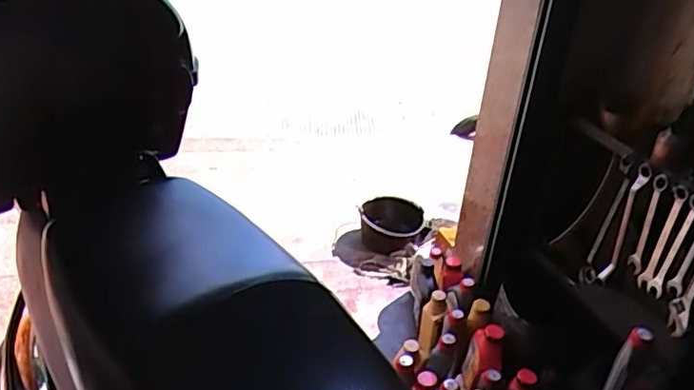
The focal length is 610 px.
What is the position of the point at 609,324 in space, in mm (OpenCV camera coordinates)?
(649, 321, 1488)

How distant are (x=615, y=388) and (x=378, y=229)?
1.217 m

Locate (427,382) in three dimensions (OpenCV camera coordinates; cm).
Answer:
(20.3, 47.3, 152.1)

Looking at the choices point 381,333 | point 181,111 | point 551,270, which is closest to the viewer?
point 181,111

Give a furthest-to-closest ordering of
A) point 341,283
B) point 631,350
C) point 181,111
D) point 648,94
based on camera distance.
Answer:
1. point 341,283
2. point 648,94
3. point 631,350
4. point 181,111

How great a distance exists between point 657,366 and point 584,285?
34.0cm

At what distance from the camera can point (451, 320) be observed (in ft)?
5.591

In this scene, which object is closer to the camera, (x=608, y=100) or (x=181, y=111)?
(x=181, y=111)

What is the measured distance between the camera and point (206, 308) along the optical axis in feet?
2.531

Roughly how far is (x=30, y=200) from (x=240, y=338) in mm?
415

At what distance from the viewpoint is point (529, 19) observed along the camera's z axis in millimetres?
1512

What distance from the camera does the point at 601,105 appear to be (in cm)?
148.5

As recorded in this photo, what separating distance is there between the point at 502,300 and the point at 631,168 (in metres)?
0.513

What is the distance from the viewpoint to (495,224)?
1715 mm

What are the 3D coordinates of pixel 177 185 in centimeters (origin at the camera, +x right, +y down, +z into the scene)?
(-25.9, -1.5, 93.6)

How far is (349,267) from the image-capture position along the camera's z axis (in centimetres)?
225.0

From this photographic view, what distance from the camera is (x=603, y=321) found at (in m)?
1.502

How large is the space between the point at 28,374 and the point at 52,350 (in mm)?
165

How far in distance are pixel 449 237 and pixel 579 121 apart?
0.993m

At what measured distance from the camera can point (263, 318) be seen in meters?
0.772

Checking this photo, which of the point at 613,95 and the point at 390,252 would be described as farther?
the point at 390,252

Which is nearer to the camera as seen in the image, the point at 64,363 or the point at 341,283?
the point at 64,363

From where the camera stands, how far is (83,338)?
79.5 cm
